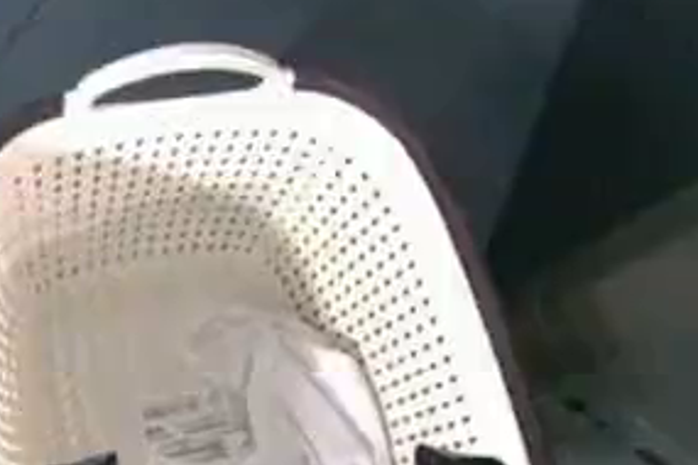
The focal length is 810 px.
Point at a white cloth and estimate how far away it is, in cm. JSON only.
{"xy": [268, 461], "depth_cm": 62.9}
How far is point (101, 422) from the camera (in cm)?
63.5
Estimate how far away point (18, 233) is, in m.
0.56
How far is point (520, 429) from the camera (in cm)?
46.1
